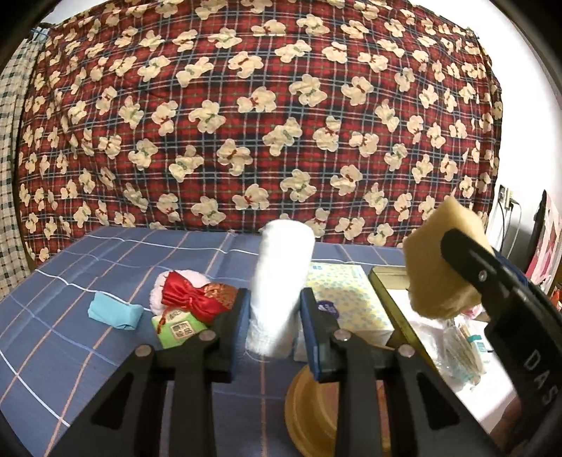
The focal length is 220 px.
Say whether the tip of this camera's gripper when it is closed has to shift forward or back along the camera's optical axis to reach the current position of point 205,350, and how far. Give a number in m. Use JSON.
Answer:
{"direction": "back", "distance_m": 0.061}

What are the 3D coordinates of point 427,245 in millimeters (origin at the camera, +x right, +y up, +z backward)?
(97, -3, -112)

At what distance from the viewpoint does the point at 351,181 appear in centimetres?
44.5

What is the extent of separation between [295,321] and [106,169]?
54.5cm

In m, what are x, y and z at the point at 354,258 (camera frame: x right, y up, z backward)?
(0.168, -0.037, -0.429)

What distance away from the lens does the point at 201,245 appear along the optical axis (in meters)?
0.408

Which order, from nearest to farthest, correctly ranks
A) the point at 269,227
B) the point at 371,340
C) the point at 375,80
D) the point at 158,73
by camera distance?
the point at 269,227, the point at 371,340, the point at 158,73, the point at 375,80

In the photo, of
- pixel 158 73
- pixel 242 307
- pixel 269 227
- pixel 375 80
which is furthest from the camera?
pixel 375 80

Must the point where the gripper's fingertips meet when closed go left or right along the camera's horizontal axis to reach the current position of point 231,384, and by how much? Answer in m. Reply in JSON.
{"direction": "left", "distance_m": 0.038}

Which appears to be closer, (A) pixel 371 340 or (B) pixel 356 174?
(A) pixel 371 340

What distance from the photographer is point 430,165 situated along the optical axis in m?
0.440

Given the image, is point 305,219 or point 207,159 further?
point 305,219

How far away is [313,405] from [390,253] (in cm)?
46.5

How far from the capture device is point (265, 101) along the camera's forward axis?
355 mm

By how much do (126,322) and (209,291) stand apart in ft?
0.340

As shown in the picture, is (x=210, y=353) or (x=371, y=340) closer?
(x=210, y=353)

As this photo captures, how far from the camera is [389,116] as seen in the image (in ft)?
1.261

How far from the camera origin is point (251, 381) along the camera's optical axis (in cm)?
16.3

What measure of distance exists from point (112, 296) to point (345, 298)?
0.291 meters

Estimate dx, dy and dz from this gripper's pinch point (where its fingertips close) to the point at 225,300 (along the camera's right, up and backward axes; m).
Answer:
(-0.049, -0.025, -0.072)

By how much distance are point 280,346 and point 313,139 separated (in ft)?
1.304

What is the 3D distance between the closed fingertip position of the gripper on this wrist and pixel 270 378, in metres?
0.100

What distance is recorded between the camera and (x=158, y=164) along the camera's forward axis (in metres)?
0.388

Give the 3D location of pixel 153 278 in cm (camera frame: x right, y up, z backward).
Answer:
(-18.1, -5.7, -28.0)

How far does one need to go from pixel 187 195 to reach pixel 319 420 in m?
0.446

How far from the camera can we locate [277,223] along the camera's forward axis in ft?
0.405

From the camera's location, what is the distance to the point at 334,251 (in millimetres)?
452
